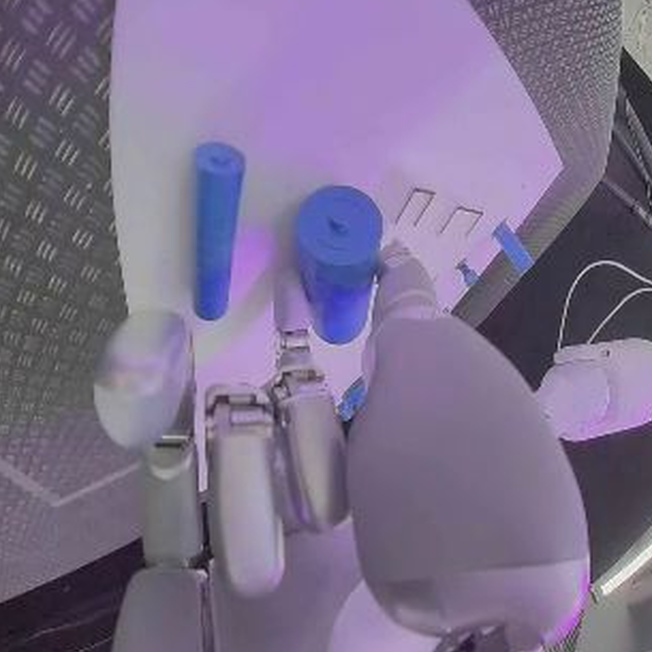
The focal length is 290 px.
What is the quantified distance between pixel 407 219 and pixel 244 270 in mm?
79

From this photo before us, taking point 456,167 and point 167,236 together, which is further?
point 456,167

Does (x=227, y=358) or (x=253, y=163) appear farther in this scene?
(x=227, y=358)

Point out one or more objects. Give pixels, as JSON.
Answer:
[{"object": "short cylinder", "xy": [340, 259]}]

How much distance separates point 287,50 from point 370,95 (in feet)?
0.117

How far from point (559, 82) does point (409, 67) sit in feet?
0.496

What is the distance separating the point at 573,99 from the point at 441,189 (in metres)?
0.159

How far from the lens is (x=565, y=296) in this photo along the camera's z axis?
0.585 meters

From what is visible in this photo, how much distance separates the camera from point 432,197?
0.132m

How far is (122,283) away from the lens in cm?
9.2

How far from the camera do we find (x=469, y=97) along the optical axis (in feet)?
0.362

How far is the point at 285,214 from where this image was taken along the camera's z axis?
11.0 centimetres

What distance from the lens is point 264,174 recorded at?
0.092 m

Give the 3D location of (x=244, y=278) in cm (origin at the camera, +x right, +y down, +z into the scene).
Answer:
(-3.5, -1.6, 12.1)

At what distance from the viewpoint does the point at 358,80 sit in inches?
3.29

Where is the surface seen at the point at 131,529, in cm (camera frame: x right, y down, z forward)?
(-23.8, 18.6, 26.7)

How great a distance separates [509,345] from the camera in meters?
0.726

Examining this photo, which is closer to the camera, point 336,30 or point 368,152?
point 336,30
